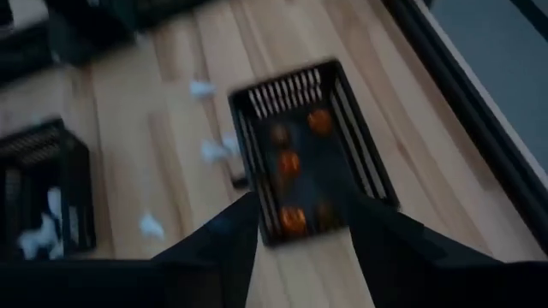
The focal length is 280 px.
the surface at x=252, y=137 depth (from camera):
0.286 metres.
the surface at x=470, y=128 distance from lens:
0.274 metres.
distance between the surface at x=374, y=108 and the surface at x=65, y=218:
0.330 metres.
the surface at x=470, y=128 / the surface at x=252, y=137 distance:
0.216 metres.
